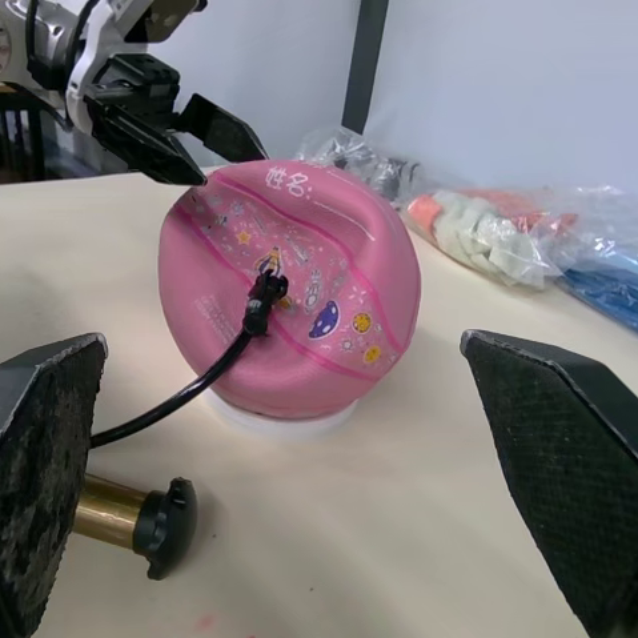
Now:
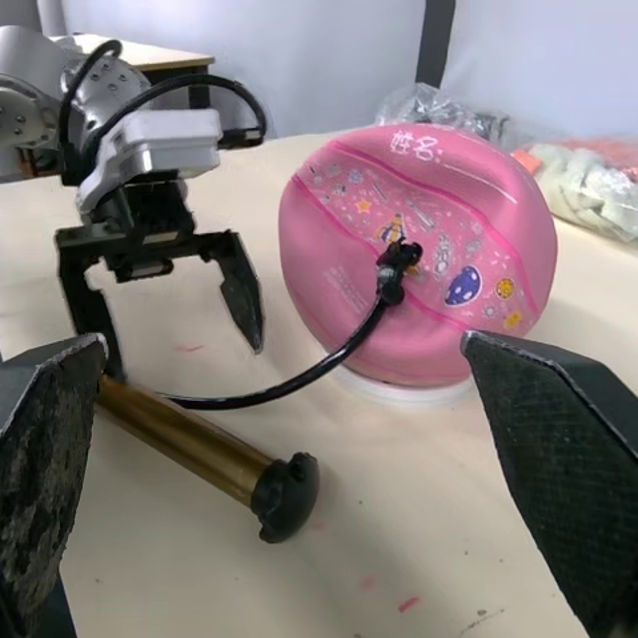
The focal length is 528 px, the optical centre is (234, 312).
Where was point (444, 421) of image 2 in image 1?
[314, 455]
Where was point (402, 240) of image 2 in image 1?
[270, 273]
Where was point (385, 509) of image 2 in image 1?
[239, 546]
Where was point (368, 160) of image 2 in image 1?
[247, 193]
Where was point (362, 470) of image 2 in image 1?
[223, 505]
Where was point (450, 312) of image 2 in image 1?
[311, 345]
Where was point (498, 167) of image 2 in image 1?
[364, 206]
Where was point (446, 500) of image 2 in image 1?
[303, 536]
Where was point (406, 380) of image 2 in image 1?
[275, 412]
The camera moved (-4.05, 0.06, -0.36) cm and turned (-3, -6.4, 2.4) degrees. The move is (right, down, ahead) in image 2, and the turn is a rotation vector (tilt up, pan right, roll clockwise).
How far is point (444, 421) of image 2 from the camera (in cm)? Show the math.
Match in image 1: (314, 455)
Lens distortion: small
With the camera's turn undone = (314, 455) rotated by (3, 6.4, -2.4) degrees = (380, 424)
Parallax in x = 380 − 444 = -64 px
Pixels from centre = 380 − 234 = 146 px
Depth = (focal length × move right − pixels from centre × move ahead) / parallax = (528 × (-4.05) − 146 × (-0.36)) / (-64) = (-2138.4 − (-52.56)) / (-64) = -2085.84 / (-64) = 32.6 cm
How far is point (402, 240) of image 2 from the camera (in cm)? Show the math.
Match in image 1: (270, 273)
Lens distortion: small
With the camera's turn undone = (270, 273) rotated by (3, 6.4, -2.4) degrees = (328, 242)
Parallax in x = 328 − 402 = -74 px
Pixels from centre = 328 − 234 = 94 px
Depth = (focal length × move right − pixels from centre × move ahead) / parallax = (528 × (-4.05) − 94 × (-0.36)) / (-74) = (-2138.4 − (-33.84)) / (-74) = -2104.56 / (-74) = 28.4 cm
